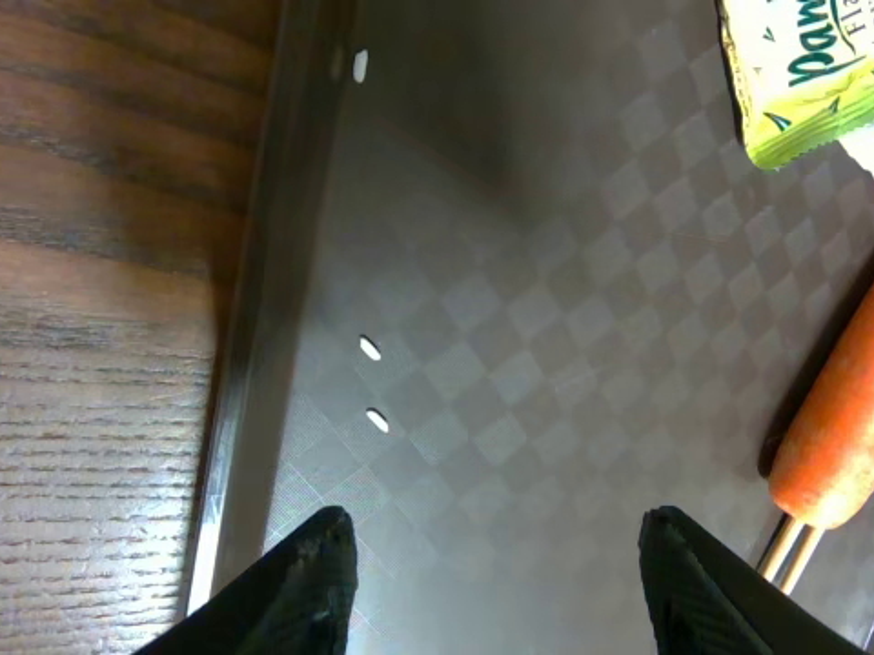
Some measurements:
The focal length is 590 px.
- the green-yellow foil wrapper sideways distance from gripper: Right: 8.9 centimeters
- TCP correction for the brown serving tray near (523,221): Right: 0.6 centimeters, then up: 3.2 centimeters
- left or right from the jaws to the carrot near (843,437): Right
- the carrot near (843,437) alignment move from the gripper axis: Right: 10.9 centimeters, then down: 4.1 centimeters
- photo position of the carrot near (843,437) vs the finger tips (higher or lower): Higher
